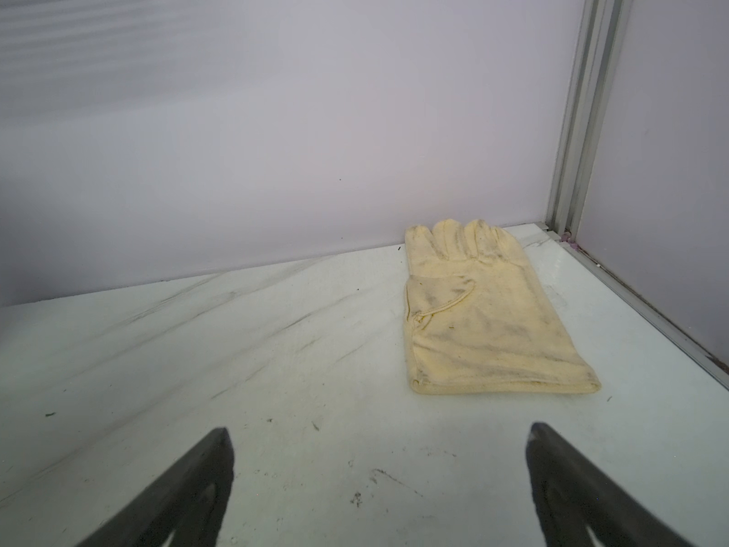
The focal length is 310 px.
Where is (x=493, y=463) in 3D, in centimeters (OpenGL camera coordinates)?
(8.0, -10.9, -18.7)

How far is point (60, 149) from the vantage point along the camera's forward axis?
1.190ft

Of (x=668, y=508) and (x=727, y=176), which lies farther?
(x=727, y=176)

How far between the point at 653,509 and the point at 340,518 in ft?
0.55

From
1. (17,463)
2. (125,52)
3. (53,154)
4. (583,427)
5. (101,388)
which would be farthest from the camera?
(53,154)

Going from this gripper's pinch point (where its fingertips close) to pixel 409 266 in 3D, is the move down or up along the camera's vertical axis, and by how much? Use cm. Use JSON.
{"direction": "up", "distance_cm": 5.7}

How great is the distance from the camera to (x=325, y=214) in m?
0.42

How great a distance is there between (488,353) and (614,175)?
11.05 inches

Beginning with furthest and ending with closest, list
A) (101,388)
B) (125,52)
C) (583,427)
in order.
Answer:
(125,52) → (101,388) → (583,427)

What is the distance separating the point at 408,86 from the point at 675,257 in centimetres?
32.3

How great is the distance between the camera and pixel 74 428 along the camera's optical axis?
0.25m

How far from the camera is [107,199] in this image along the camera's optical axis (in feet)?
1.29

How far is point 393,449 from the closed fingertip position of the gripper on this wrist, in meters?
0.12

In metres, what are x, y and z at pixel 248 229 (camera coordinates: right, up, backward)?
(-0.157, 0.057, -0.425)

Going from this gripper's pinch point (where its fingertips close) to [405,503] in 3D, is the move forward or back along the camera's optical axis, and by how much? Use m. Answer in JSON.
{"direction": "forward", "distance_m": 0.083}

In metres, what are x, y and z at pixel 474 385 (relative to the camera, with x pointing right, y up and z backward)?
(0.081, -0.076, -0.223)

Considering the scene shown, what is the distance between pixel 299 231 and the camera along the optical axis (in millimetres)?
430

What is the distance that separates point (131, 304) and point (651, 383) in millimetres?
520

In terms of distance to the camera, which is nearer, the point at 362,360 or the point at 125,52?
the point at 362,360

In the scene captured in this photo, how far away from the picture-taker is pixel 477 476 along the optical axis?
183 mm

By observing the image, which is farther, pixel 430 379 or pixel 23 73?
pixel 23 73

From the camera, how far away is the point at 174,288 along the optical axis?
0.40 meters

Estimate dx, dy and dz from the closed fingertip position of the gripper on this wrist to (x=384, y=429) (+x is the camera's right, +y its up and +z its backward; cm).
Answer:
(1.0, -5.2, -11.8)

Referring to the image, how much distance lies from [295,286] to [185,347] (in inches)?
4.85

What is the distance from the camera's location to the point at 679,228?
285 millimetres

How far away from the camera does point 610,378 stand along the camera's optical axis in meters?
0.22

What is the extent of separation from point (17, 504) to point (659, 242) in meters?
0.57
